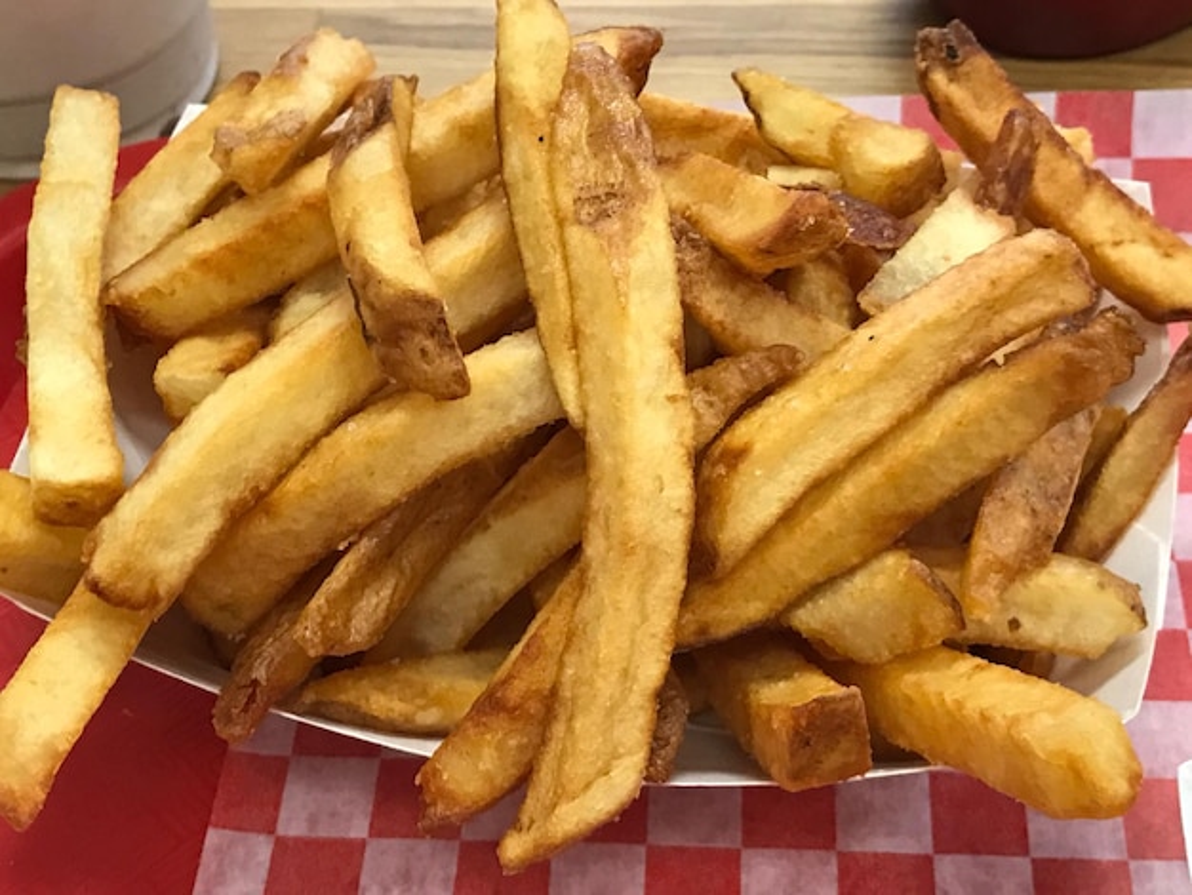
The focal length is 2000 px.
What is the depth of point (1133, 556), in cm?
36.8
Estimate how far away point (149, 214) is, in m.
0.386
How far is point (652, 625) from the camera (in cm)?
31.8
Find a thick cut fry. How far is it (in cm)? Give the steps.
Pixel: (617, 461)
Opposite edges: (595, 827), (612, 61)
Apparent size = sqrt((612 - 595)**2 + (827 - 61)**2) = 766 px
True size ~ 12.3 cm
Distance from the camera = focal length * true size / apparent size = 2000 * 12.3 / 766 = 32.1 cm
